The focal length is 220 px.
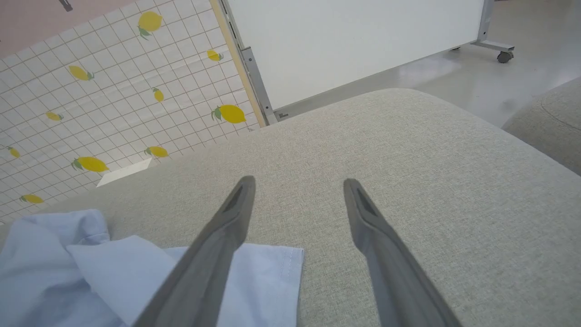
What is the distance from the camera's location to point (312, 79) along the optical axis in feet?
3.495

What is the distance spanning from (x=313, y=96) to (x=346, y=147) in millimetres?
877

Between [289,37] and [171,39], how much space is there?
464 millimetres

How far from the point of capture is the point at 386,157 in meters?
0.273

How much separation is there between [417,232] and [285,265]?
0.393 feet

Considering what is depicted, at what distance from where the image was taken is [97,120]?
779 mm

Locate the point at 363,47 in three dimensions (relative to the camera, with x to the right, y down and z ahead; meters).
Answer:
(0.331, -0.528, 1.031)

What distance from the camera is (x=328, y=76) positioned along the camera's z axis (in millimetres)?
1078

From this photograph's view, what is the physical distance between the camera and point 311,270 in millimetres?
189

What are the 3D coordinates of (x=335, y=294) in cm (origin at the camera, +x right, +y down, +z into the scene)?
(3.4, 10.3, 17.2)

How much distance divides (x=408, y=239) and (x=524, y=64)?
1.378 metres

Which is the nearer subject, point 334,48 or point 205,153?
point 205,153

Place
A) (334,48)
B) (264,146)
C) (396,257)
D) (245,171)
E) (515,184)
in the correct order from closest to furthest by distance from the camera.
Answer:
(396,257)
(515,184)
(245,171)
(264,146)
(334,48)

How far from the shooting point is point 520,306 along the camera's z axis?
5.71 inches

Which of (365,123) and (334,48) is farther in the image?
(334,48)

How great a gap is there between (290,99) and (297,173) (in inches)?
34.71

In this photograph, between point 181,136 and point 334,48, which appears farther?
point 334,48

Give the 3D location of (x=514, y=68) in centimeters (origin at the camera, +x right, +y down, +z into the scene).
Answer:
(102.4, -43.1, 99.4)

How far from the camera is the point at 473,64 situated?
3.646ft

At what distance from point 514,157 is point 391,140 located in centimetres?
12.8

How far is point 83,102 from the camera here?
2.412 feet

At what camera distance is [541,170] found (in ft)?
0.722

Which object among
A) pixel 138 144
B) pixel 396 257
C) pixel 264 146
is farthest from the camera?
pixel 138 144
